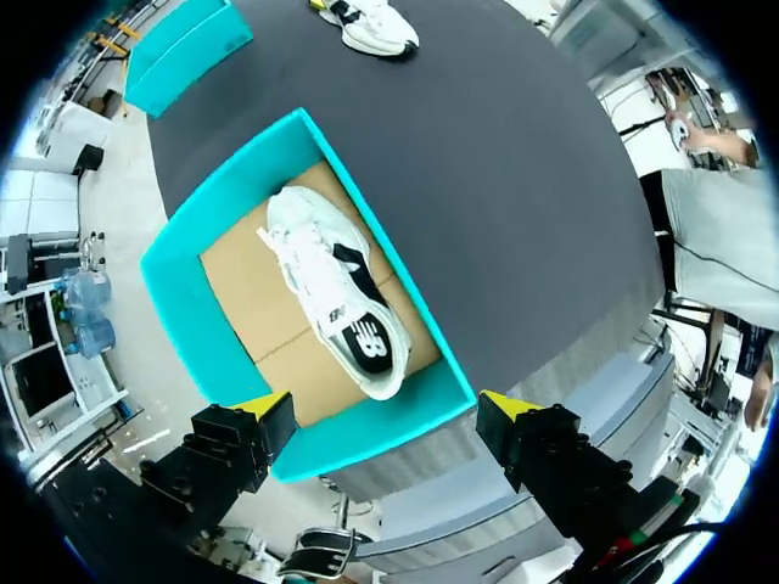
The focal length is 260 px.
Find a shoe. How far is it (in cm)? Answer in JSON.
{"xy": [320, 248], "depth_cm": 27.4}
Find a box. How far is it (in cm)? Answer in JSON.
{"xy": [265, 316], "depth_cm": 37.8}
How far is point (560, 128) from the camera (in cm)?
33.7
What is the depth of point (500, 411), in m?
0.084
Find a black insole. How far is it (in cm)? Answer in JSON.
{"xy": [366, 337], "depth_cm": 33.5}
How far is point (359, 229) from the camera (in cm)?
36.2
